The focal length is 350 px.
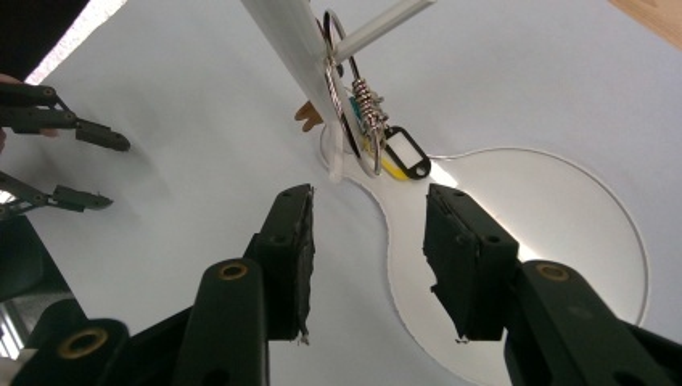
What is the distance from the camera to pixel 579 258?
0.237m

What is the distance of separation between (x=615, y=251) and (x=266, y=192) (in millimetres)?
261

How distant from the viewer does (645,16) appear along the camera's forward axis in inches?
11.02

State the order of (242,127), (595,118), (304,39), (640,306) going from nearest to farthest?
(304,39)
(640,306)
(595,118)
(242,127)

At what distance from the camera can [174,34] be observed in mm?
342

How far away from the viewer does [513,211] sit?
25.0 centimetres

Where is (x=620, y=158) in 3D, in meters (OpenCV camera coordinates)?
(0.201, -0.025, 0.249)

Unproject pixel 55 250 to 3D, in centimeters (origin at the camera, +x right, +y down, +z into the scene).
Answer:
(-27.7, 5.6, 33.7)

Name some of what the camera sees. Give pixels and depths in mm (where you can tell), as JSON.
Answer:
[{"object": "ring", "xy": [362, 108]}, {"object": "black-rimmed key tag", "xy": [404, 153], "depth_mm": 270}]

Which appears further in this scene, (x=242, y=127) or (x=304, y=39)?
(x=242, y=127)

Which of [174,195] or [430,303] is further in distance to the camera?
[174,195]

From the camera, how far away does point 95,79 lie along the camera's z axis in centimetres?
35.5

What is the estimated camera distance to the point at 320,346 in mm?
273

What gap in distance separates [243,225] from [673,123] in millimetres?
332

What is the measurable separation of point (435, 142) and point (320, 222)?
112 mm

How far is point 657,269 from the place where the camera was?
0.769 feet

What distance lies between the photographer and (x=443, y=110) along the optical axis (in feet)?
0.916

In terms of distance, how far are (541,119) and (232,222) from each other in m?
0.262
